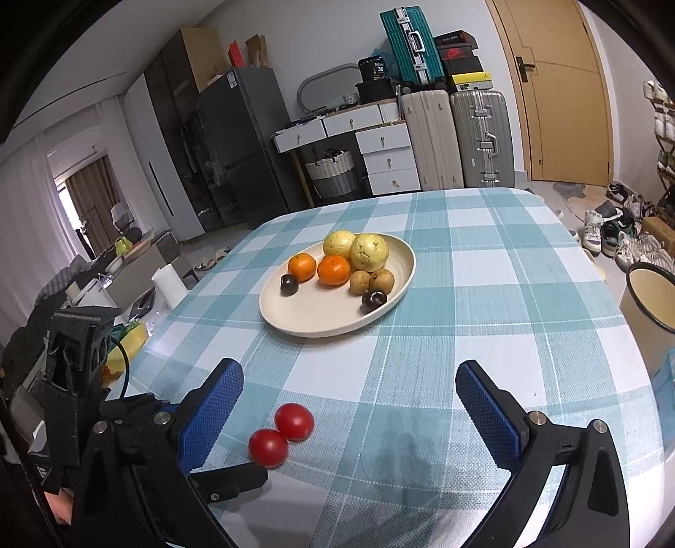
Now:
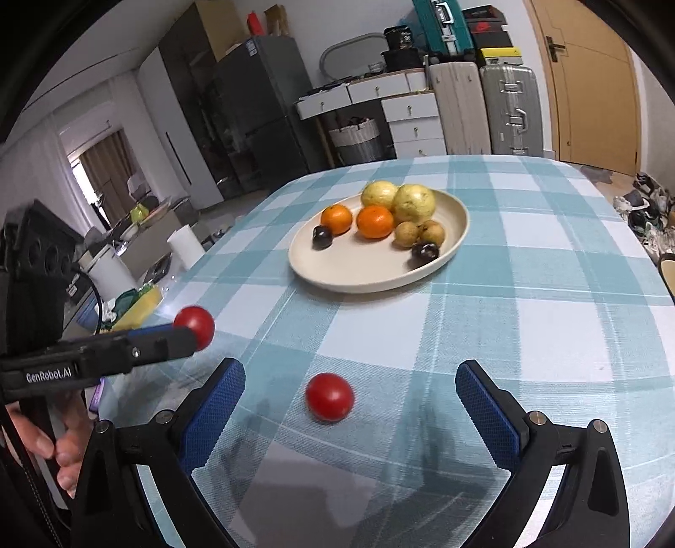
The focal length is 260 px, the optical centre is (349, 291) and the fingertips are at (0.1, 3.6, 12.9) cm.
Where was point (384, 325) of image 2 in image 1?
[337, 365]
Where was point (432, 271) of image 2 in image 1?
[380, 315]
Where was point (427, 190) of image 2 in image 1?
[380, 238]
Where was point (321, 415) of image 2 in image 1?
[286, 437]
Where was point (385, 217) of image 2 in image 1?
[342, 266]
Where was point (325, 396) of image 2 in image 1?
[290, 421]
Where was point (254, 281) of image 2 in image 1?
[231, 324]
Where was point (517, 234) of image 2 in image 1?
[465, 273]
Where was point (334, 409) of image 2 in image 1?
[294, 433]
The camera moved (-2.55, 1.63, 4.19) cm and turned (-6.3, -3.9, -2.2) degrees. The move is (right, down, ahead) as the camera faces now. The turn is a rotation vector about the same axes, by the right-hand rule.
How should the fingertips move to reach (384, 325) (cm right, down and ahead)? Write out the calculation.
Same point in image 1: (337, 365)
Lens distortion: small
With the camera's turn undone = (337, 365) rotated by (6.3, 3.9, 2.2) degrees = (353, 335)
Parallax in x = 353 - 384 = -31 px
Pixels from centre = 353 - 349 = 4 px
Depth = (focal length * move right - pixels from centre * move ahead) / parallax = (260 * (-2.55) - 4 * 4.19) / (-31) = (-663 - 16.76) / (-31) = -679.76 / (-31) = 21.9 cm
Right of the camera = (x - centre x) * depth / focal length = (384 - 349) * 21.9 / 260 = 2.9 cm
Down from the camera = (y - centre y) * depth / focal length = (325 - 291) * 21.9 / 260 = 2.9 cm
From the fingertips = (right, down, depth) - fingertips = (2.9, 2.9, 21.9) - (0.1, 3.6, 12.9) = (2.8, -0.7, 9.0) cm
Between the fingers? no
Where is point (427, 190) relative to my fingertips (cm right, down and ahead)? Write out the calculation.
Same point in image 1: (380, 238)
Lens distortion: too large to triangulate
Depth ≈ 28.0 cm
Right of the camera ≈ 9.2 cm
Down from the camera ≈ -12.0 cm
From the fingertips = (right, down, depth) - fingertips = (9.2, -12.0, 28.0) - (0.1, 3.6, 12.9) = (9.1, -15.6, 15.1) cm
Between the fingers? no
